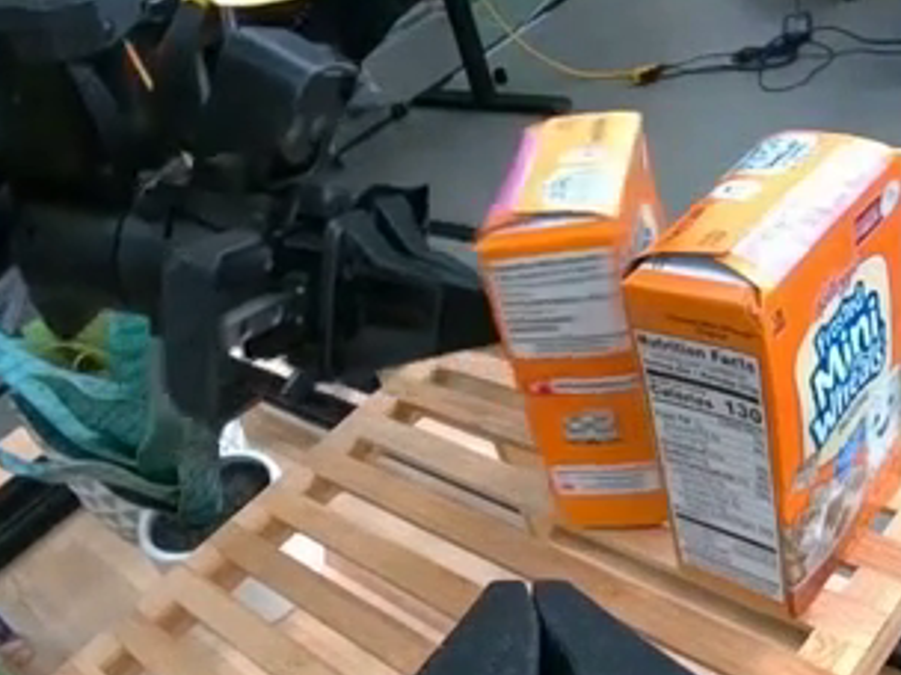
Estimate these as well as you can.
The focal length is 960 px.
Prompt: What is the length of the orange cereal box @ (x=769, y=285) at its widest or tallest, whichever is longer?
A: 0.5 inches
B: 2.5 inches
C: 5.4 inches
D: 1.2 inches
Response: C

